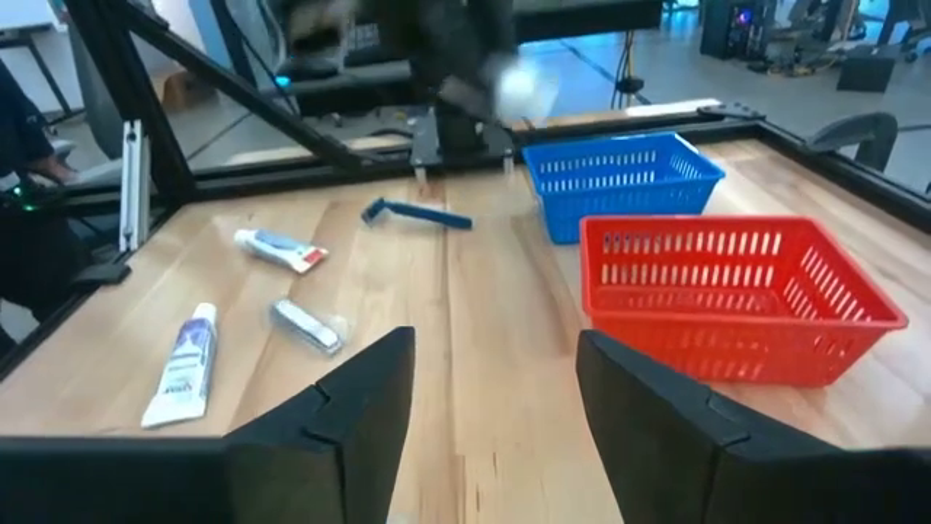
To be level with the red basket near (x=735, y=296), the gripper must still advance 20.9 cm.
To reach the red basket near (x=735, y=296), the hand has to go right.
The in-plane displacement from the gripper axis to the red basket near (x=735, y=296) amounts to 18.4 cm right and 8.3 cm down.
